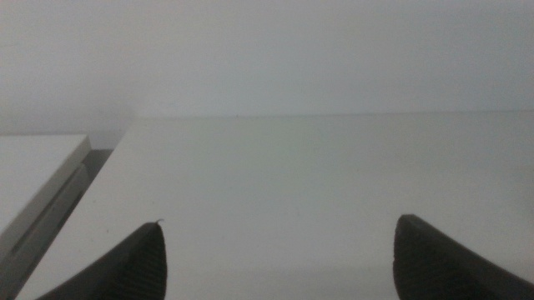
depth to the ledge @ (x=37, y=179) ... 46.6 cm.
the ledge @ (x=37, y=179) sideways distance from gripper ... 28.4 cm left.
